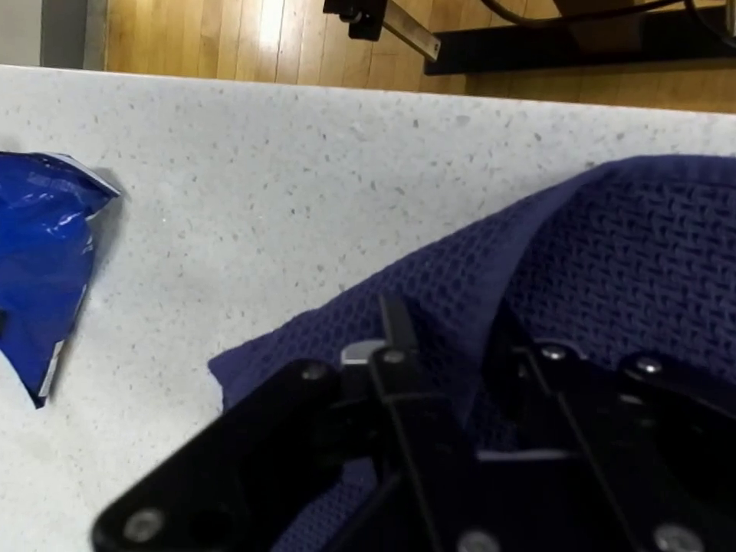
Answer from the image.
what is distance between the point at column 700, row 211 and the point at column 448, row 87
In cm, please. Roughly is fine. ~99 cm
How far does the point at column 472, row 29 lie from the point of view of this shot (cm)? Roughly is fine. It's roughly 98 cm from the lens.
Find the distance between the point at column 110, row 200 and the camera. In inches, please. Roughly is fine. Somewhere near 10 in.
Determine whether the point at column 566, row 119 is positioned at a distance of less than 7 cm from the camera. No
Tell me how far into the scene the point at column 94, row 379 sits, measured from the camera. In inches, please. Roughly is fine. It's roughly 12 in from the lens.
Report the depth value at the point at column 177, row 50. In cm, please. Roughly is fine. That's 144 cm.
